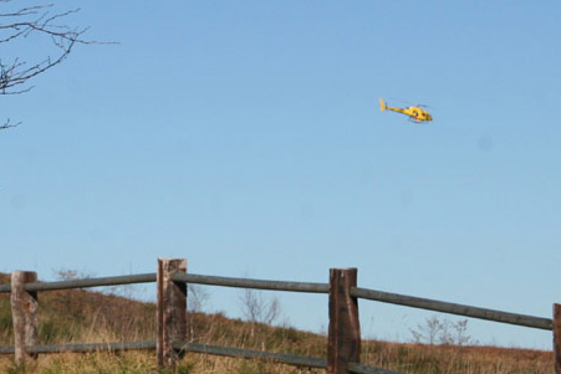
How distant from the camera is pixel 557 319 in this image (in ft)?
25.2

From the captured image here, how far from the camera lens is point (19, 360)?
11.7m

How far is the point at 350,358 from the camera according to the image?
355 inches

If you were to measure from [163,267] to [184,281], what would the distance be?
0.25m

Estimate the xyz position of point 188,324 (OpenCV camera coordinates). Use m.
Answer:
(-0.87, 1.30, 10.81)

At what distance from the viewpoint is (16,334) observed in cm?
1193

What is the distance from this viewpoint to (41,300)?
26710 millimetres

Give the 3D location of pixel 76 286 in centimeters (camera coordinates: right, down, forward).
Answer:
(-208, 102, 1161)

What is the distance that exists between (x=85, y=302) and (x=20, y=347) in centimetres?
1524

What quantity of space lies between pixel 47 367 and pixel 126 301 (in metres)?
15.4

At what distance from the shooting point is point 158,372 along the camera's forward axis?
10.4 metres

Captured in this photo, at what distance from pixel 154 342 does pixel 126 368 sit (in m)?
0.36

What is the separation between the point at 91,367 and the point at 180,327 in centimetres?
104

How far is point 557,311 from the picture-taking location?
304 inches

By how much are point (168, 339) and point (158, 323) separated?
0.59 feet

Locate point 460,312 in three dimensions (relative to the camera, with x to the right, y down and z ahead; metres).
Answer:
(1.26, 0.89, 8.33)

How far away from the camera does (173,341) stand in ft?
34.3

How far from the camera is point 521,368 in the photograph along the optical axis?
12.2 m
